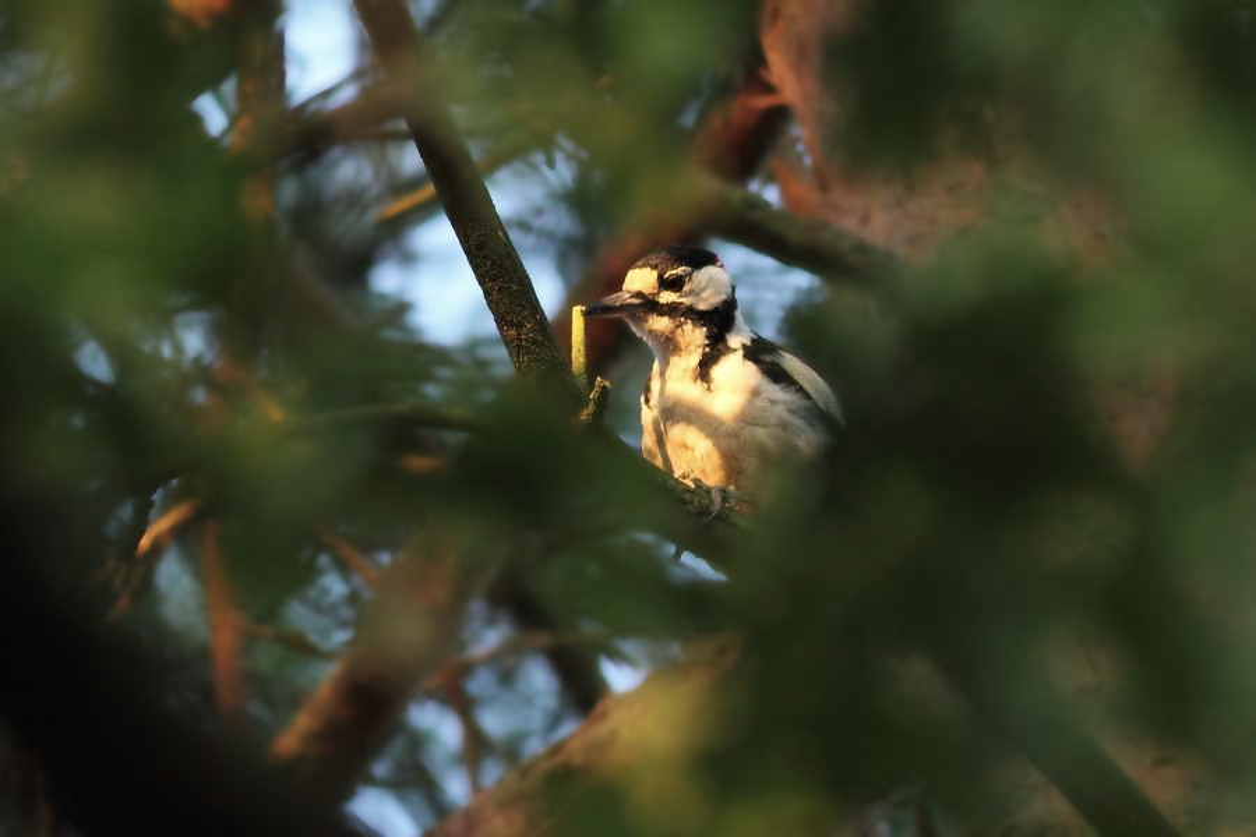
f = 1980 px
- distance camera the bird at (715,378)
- about 0.891 m
